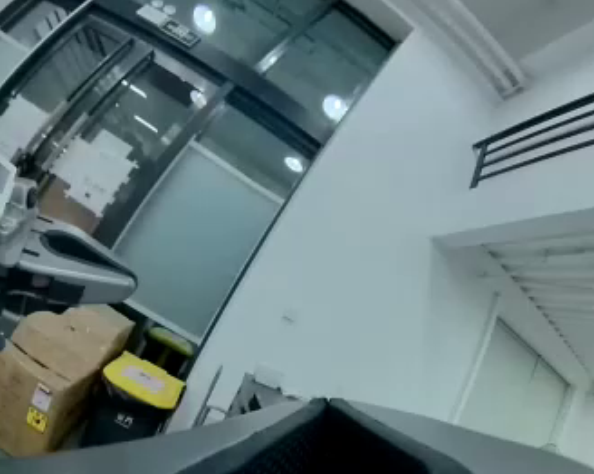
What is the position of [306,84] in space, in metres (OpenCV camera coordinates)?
(0.075, -1.515, 2.562)

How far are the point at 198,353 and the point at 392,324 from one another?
1.48m

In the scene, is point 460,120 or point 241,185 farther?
point 460,120

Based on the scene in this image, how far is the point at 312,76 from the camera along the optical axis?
2.60m

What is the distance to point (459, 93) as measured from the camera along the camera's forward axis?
2675 mm

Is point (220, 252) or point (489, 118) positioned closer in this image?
point (220, 252)

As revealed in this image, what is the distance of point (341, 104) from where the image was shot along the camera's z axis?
8.621ft

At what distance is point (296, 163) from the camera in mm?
2374

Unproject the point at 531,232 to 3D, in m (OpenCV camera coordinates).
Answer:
(1.541, -0.068, 1.438)

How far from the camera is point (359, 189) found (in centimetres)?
205.1

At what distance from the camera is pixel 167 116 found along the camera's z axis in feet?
6.72

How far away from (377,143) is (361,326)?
1484mm

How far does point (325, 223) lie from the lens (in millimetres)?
1926

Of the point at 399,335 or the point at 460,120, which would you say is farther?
the point at 460,120

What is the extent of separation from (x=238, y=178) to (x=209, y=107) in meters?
0.64

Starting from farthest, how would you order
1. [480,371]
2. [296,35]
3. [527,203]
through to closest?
[296,35], [480,371], [527,203]

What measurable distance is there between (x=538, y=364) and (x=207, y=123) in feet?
16.16

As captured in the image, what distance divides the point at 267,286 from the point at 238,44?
2.29 meters

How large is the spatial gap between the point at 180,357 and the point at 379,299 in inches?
62.20

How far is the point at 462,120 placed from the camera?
2.60m

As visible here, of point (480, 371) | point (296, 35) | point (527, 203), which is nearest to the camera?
point (527, 203)

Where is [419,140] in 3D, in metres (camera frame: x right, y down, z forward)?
(1.107, -0.920, 2.333)

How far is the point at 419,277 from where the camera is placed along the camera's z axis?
2.09 m
